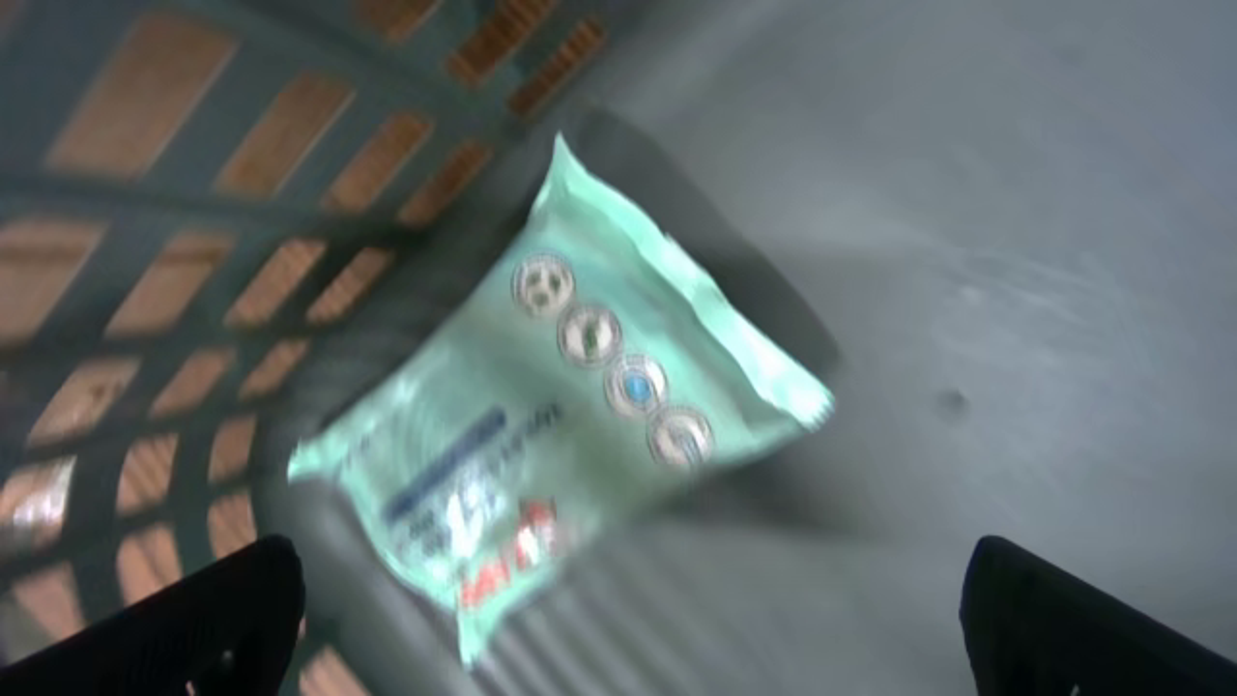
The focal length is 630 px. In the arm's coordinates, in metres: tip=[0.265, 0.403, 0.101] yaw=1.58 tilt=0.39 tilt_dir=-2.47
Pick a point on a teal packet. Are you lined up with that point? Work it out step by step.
Teal packet: at (594, 385)
Where the gripper would land: (671, 464)
Offset right in the image ≈ -0.018 m
Offset up in the image ≈ 0.017 m
Image right, in the arm's axes = (cos(yaw), sin(yaw)) = (cos(1.58), sin(1.58)) = (-0.009, 1.000)
Image up, in the arm's axes = (-sin(yaw), cos(yaw)) = (-1.000, -0.009)
Move = offset right · image right + offset up · image up = -0.018 · (-0.009, 1.000) + 0.017 · (-1.000, -0.009) = (-0.017, -0.018) m
Goal = tip + move = (0.265, 0.403) + (-0.017, -0.018) = (0.248, 0.385) m
Distance to move = √((-0.017)² + (-0.018)²) = 0.025 m
Lined up (within 0.02 m)? 0.025 ≥ 0.02, so no
